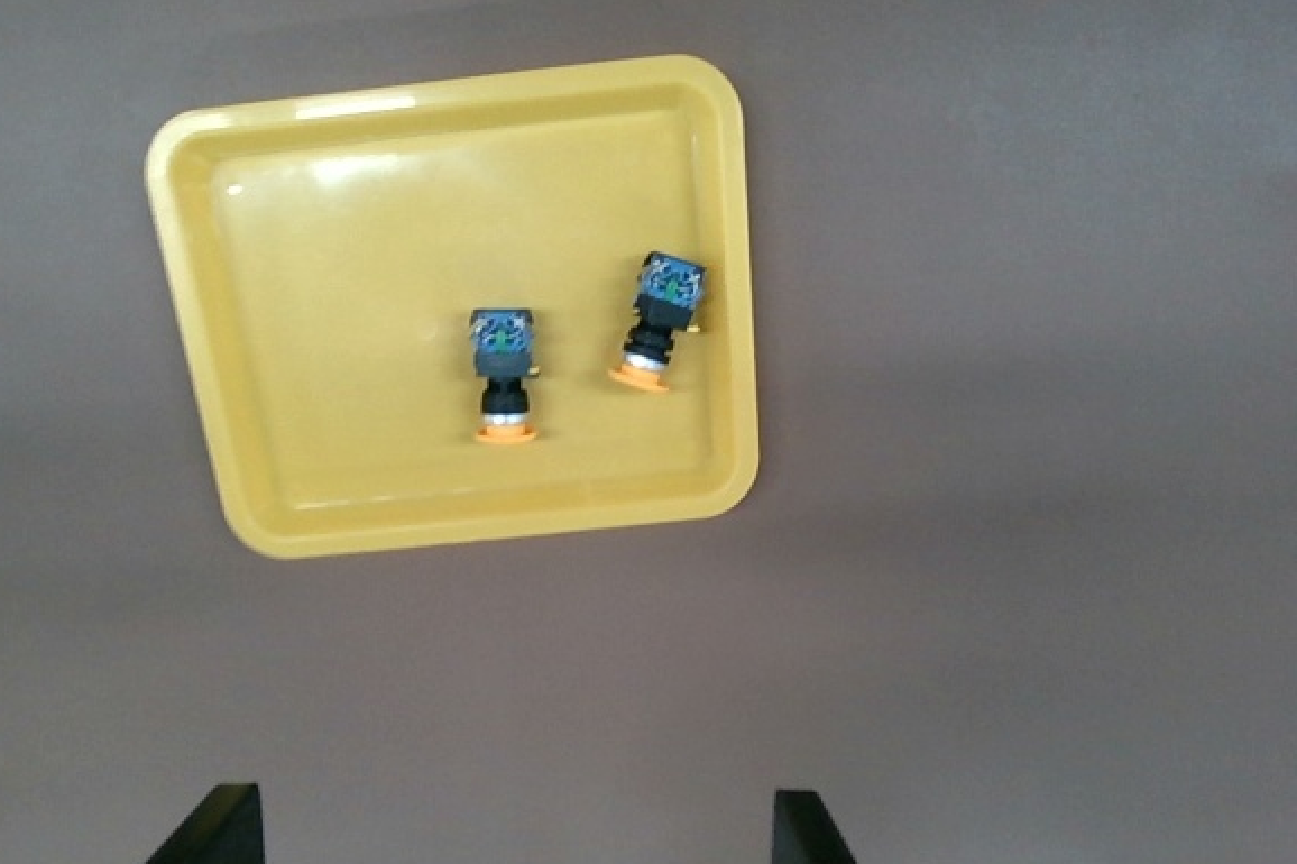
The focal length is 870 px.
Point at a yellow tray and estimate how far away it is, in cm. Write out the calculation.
Position in the image: (337, 230)
Edges: (184, 339), (749, 279)
Apparent size = √((749 − 184)² + (339 − 279)²) = 568 px
Physical size ≈ 33.9 cm
Distance from the camera = focal length × physical size ÷ apparent size = 870 × 33.9 ÷ 568 = 51.9 cm
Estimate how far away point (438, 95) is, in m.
0.480
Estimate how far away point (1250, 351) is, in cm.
53.6
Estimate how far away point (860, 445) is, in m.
0.555
